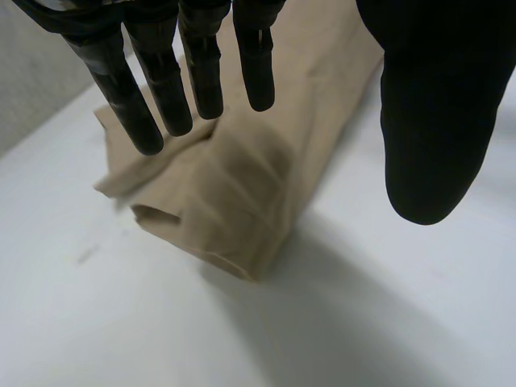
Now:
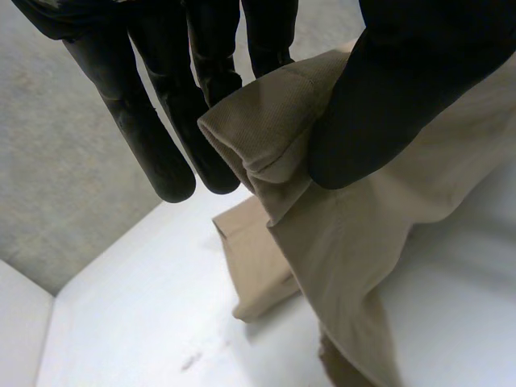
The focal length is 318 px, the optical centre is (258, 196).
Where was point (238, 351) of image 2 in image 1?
[136, 239]
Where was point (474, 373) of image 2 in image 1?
[357, 237]
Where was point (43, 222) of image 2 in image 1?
out of view
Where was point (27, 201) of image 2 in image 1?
out of view
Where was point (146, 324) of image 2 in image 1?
[43, 224]
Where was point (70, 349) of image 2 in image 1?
out of view
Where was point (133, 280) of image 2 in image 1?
[32, 183]
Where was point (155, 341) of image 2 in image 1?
[51, 239]
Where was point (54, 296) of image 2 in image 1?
out of view
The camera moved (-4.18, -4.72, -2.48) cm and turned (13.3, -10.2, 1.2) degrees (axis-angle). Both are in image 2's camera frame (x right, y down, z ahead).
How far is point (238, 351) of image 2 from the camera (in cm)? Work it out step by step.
Match in image 1: (136, 239)
Lens distortion: small
Without the rotation = (136, 239) rotated by (-13.3, 10.2, -1.2) degrees = (194, 316)
Disparity in x = 194 - 238 = -44 px
Pixels from centre = 194 - 258 = -64 px
Depth = (focal length * move right - pixels from centre * move ahead) / disparity = (318 * (-4.18) - (-64) * (-2.48)) / (-44) = (-1329.24 - 158.72) / (-44) = -1487.96 / (-44) = 33.8 cm
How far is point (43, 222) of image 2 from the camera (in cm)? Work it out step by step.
Match in image 1: out of view, so can't triangulate
Estimated depth: about 76.3 cm
